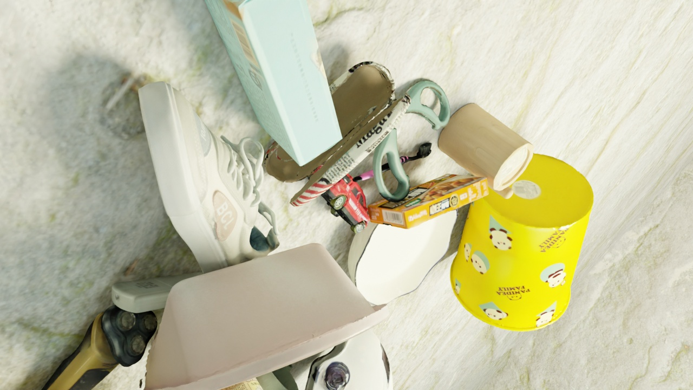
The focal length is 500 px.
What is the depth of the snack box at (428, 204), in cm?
65.6
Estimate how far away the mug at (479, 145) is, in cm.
71.6
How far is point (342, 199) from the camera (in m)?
0.586
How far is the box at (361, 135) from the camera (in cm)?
50.1
